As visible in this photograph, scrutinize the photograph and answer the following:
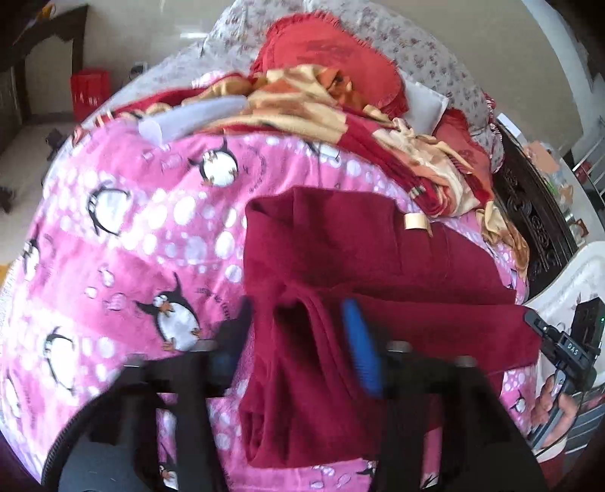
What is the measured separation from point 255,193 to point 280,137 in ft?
0.245

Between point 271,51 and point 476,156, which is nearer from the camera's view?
point 271,51

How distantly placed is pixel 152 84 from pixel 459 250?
0.645 metres

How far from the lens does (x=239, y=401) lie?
0.143 m

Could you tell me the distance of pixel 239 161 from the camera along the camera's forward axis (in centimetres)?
19.4

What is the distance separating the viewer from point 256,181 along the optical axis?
0.199m

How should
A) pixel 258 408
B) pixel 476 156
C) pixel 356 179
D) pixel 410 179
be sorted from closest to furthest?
pixel 258 408 → pixel 356 179 → pixel 410 179 → pixel 476 156

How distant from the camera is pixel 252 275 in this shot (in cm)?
17.6

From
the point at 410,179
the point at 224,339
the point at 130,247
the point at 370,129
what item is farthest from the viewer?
the point at 370,129

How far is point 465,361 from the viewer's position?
6.2cm

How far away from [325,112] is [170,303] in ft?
0.899

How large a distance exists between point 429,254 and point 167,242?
258 mm

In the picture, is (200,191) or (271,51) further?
(271,51)

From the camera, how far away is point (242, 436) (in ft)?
0.429

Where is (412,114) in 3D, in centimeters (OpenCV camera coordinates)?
(33.4, -39.2, 54.9)

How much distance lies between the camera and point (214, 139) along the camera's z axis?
0.202m

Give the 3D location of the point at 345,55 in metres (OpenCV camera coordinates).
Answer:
(0.115, -0.479, 0.427)

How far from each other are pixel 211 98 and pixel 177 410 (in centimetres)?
32.8

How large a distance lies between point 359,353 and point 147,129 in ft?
0.872

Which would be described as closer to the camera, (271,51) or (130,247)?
(130,247)

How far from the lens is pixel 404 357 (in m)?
0.070

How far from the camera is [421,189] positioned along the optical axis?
288mm

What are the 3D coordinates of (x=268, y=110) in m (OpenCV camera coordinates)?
(-0.036, -0.158, 0.234)
